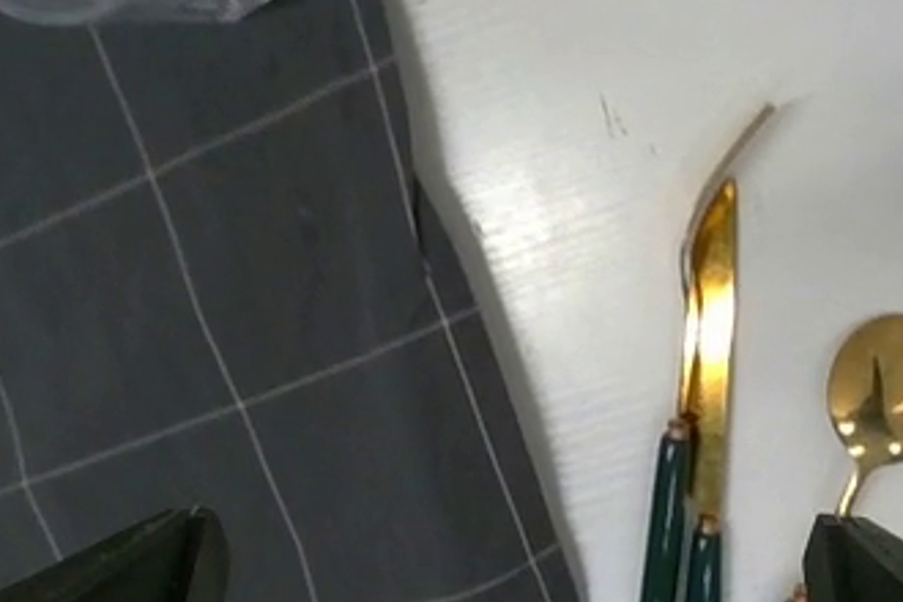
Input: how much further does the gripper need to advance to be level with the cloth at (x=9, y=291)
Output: 8.2 inches.
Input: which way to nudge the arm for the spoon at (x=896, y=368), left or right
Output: Right.
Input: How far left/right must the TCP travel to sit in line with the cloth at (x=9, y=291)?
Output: Left by 7.9 inches.
